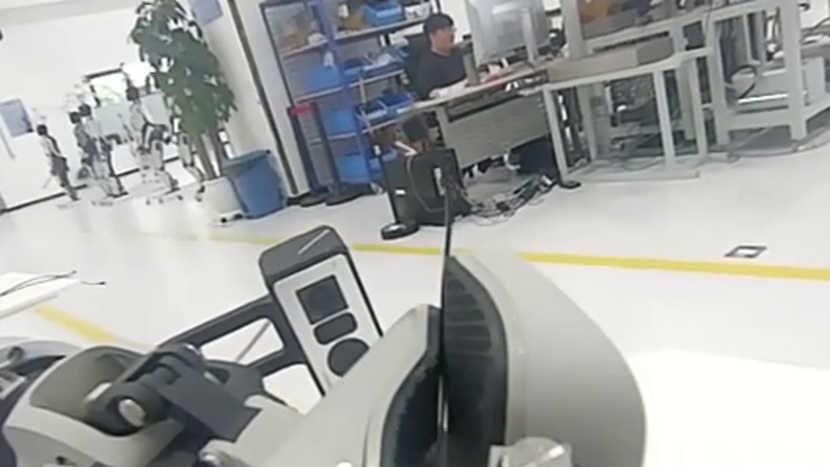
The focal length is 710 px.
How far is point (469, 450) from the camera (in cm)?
10.8
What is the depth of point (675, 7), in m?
3.95
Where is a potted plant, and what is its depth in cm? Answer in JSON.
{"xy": [184, 68], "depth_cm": 564.5}
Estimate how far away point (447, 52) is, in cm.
465.5
